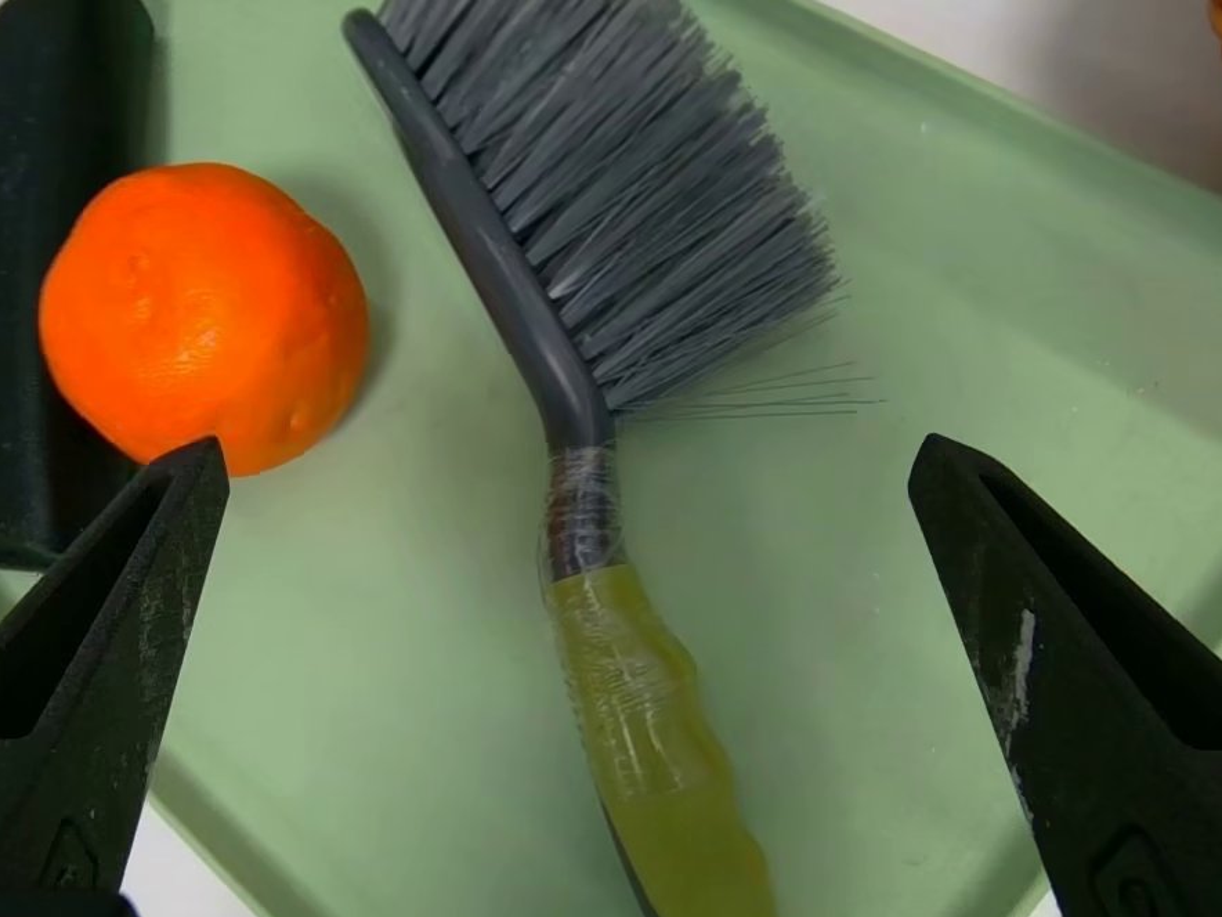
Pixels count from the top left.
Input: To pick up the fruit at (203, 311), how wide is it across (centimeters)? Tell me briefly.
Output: Probably around 7.3cm.
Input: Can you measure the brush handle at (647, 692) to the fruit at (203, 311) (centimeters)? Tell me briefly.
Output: About 12.3cm apart.
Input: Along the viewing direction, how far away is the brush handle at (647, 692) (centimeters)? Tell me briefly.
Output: Estimated at 19.1cm.
